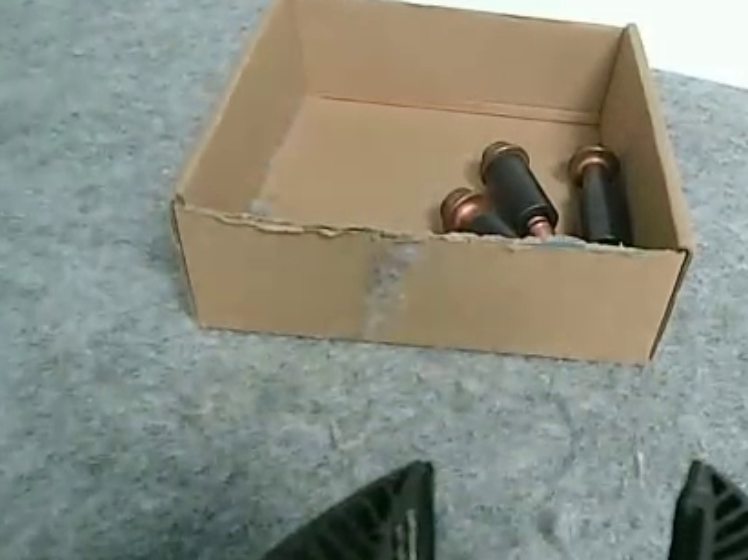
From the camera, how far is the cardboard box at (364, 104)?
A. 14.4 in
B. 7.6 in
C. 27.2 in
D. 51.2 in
A
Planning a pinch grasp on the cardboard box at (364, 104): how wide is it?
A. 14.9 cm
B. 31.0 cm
A
